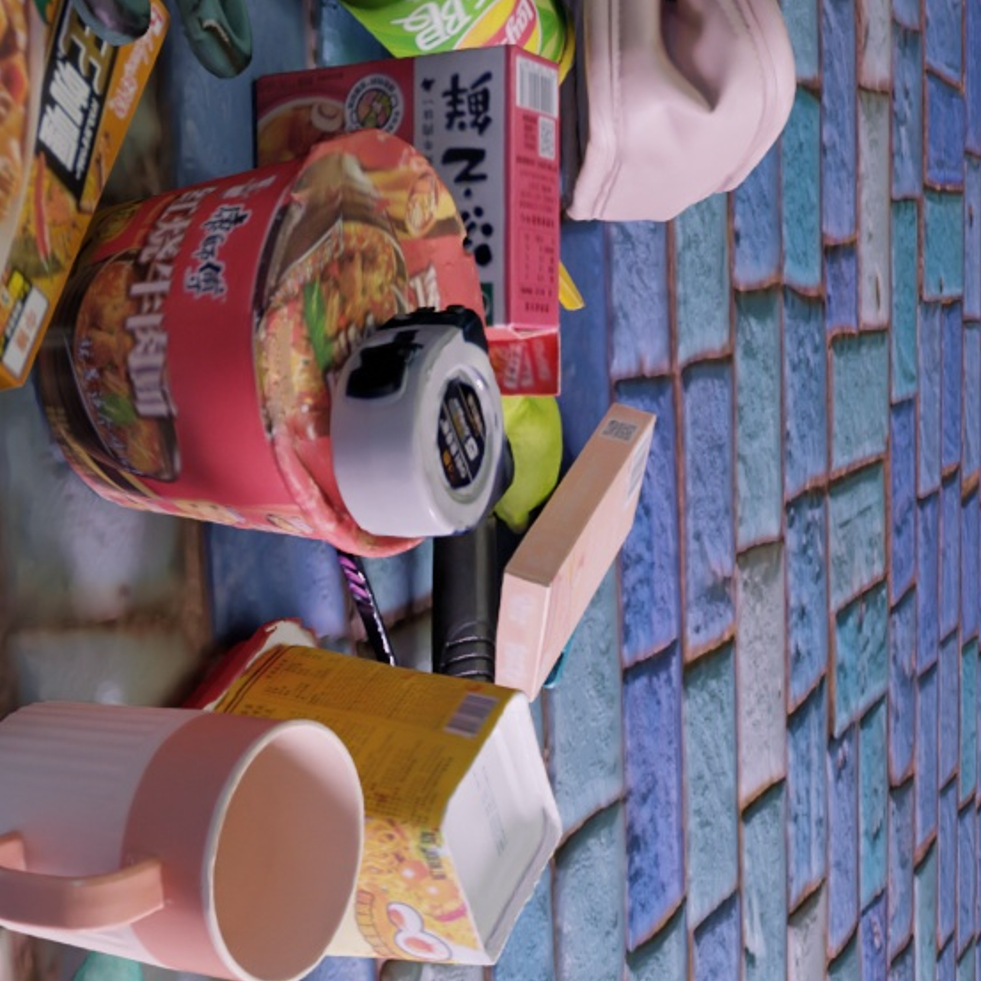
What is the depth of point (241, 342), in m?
0.503
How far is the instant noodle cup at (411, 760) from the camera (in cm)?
61.3
